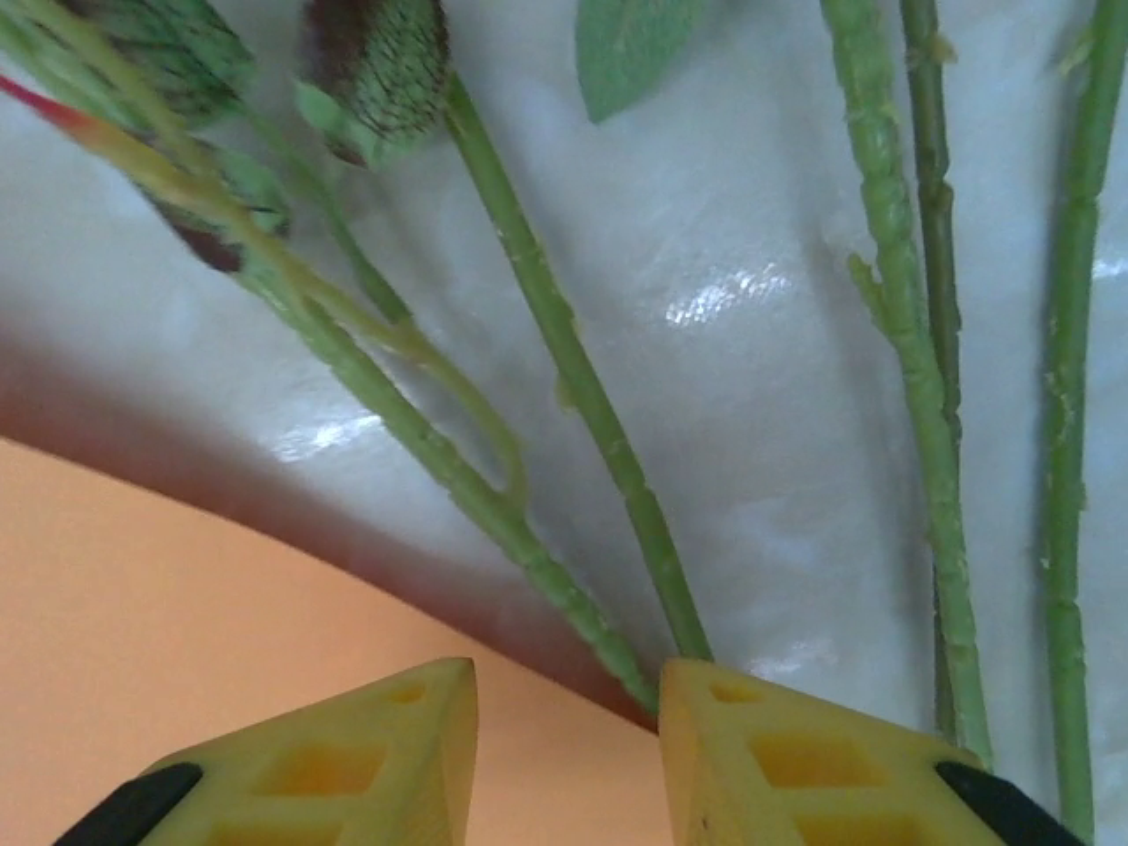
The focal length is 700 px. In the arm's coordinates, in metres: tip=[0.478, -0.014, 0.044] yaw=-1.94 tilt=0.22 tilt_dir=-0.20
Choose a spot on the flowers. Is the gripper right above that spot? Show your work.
Flowers: at (550, 314)
Spot straight below the gripper: (573, 596)
Error right in the image ≈ -0.004 m
Error up in the image ≈ 0.048 m
Image right, in the arm's axes = (cos(yaw), sin(yaw)) = (cos(-1.94), sin(-1.94)) = (-0.361, -0.933)
Image up, in the arm's axes = (-sin(yaw), cos(yaw)) = (0.933, -0.361)
Move = error right * image right + error up * image up = -0.004 * (-0.361, -0.933) + 0.048 * (0.933, -0.361) = (0.046, -0.014) m
New position = tip + move = (0.478, -0.014) + (0.046, -0.014) = (0.524, -0.028) m
Distance to move = sqrt(0.046^2 + (-0.014)^2) = 0.048 m
Lined up (within 0.02 m)? 0.048 >= 0.02, so no
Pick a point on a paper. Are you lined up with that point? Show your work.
Paper: at (177, 617)
Spot straight below the gripper: (573, 596)
Error right in the image ≈ -0.073 m
Error up in the image ≈ -0.007 m
Image right, in the arm's axes = (cos(yaw), sin(yaw)) = (cos(-1.94), sin(-1.94)) = (-0.361, -0.933)
Image up, in the arm's axes = (-sin(yaw), cos(yaw)) = (0.933, -0.361)
Move = error right * image right + error up * image up = -0.073 * (-0.361, -0.933) + (-0.007) * (0.933, -0.361) = (0.020, 0.071) m
New position = tip + move = (0.478, -0.014) + (0.020, 0.071) = (0.498, 0.057) m
Distance to move = sqrt(0.020^2 + 0.071^2) = 0.074 m
Lined up (within 0.02 m)? 0.074 >= 0.02, so no
